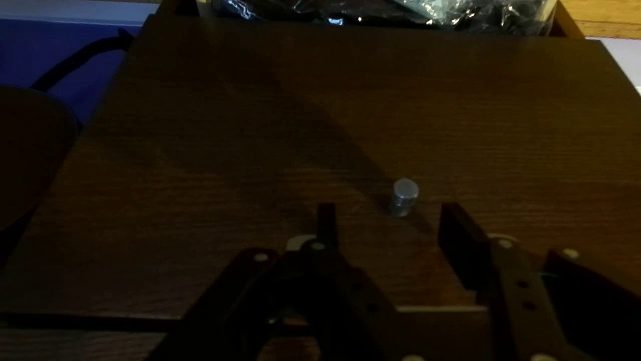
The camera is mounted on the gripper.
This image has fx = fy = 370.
Input: How far is the surface at column 333, row 201 from me, looking through this camera?
[A] 28.2 cm
[B] 18.5 cm
[C] 42.8 cm
[D] 12.2 cm
Output: [B]
Input: Could you check which is nearer to the camera, the surface at column 348, row 206 or the surface at column 228, row 27?
[A] the surface at column 228, row 27
[B] the surface at column 348, row 206
Output: [B]
Input: What's the camera's distance to the surface at column 224, row 198?
[A] 37.5 cm
[B] 18.3 cm
Output: [B]
Input: The surface at column 192, row 145 to the surface at column 491, row 159, how far?
[A] 34.2 cm
[B] 70.1 cm
[C] 8.2 cm
[D] 16.7 cm
Output: [D]
Input: Report the depth value at the surface at column 192, row 145.
[A] 10.4 cm
[B] 20.3 cm
Output: [B]
Input: From the camera, how far is the surface at column 457, row 93?
[A] 12.1 cm
[B] 24.1 cm
Output: [B]
